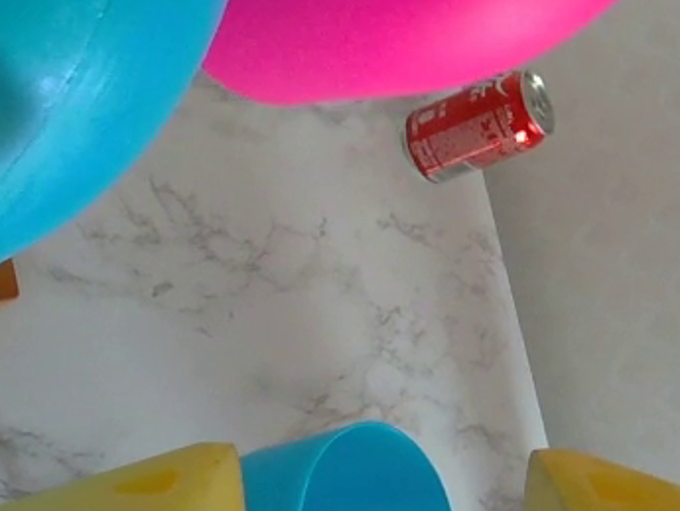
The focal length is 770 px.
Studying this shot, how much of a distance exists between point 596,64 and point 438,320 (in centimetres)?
32.4

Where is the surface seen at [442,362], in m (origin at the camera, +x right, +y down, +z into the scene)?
(0.081, 0.084, 0.606)

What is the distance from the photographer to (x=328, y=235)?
536 mm

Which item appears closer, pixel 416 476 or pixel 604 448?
pixel 416 476

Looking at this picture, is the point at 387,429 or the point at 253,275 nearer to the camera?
the point at 387,429

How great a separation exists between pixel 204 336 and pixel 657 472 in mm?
486

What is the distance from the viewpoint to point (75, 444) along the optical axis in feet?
1.150

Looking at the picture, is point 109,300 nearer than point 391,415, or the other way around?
point 109,300

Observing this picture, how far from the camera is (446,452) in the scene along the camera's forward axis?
577 millimetres

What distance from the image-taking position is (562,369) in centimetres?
75.9

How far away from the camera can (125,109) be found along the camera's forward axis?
90mm

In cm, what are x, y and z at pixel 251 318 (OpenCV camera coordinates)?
(-5.1, 3.7, 45.6)

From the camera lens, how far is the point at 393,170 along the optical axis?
2.056ft

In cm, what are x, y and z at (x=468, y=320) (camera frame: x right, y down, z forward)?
(11.0, 5.6, 65.6)

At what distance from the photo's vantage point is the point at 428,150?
0.633 metres

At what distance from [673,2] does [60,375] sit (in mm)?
632

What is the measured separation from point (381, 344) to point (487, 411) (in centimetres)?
14.8

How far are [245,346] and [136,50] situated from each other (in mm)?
370

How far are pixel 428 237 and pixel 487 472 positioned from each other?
196 mm

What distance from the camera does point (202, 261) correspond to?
439mm

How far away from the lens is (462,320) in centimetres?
64.8

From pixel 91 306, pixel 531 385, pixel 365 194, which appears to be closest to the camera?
pixel 91 306

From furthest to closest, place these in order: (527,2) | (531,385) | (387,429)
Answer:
(531,385)
(387,429)
(527,2)
